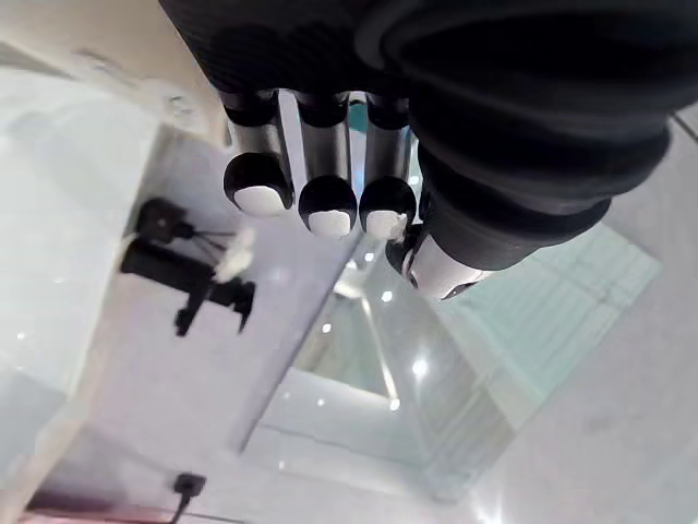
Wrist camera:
How far apart are point <647, 464> and point <550, 223> in real space, point to point? Report lengths in meters.
=> 1.340
Along the viewing direction, how far away is point <550, 223>? Report lengths in meters.
=> 0.068
How far does the camera sit from point <216, 20>? Report lengths in meters.
=> 0.063
For this image, determine the depth of point <269, 144>. Report lengths in meters.
=> 0.106
the depth at point <641, 443>? Report lengths in meters.
=> 0.925
Measure how much further back point <622, 428> is relative to point <339, 33>. Report lengths in meters.
=> 0.832
